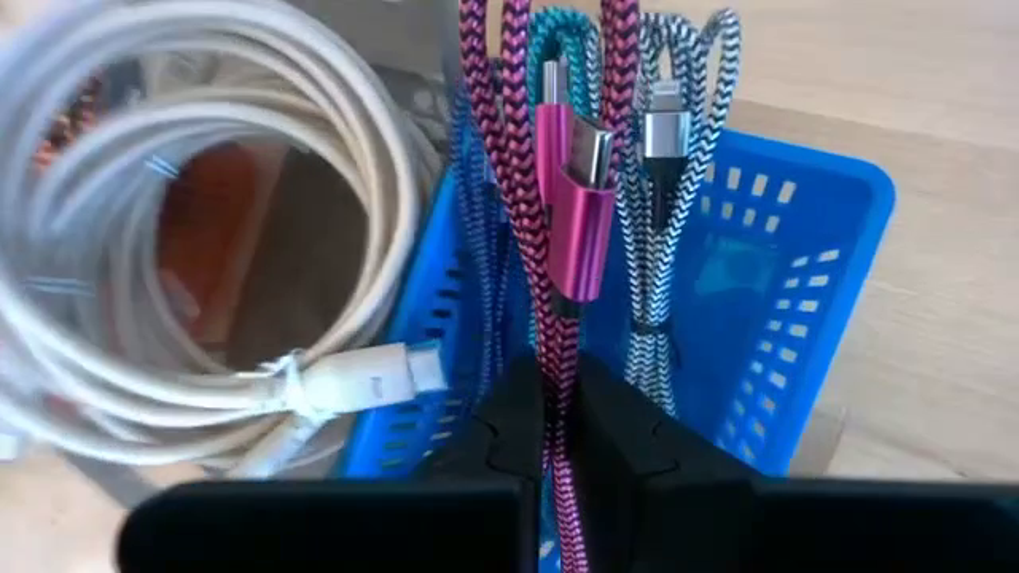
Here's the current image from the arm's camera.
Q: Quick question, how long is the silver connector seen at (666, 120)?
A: 0.016 metres
